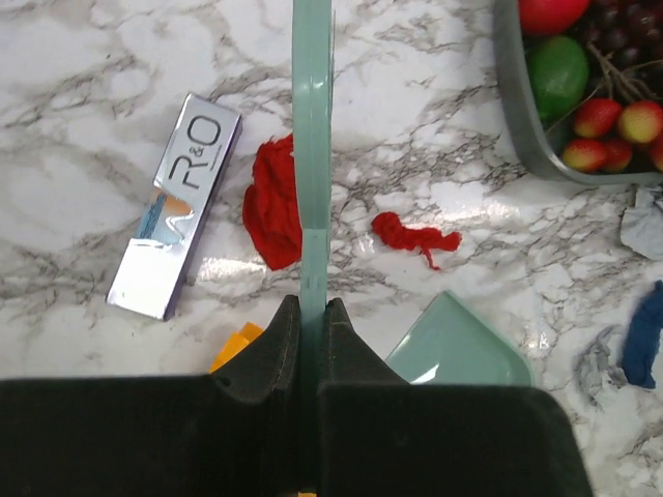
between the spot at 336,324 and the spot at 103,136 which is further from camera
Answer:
the spot at 103,136
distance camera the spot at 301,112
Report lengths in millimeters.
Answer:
107 millimeters
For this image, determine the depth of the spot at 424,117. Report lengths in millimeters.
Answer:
412 millimeters
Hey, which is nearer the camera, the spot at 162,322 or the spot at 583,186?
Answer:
the spot at 162,322
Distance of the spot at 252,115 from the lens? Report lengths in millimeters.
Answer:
387 millimeters
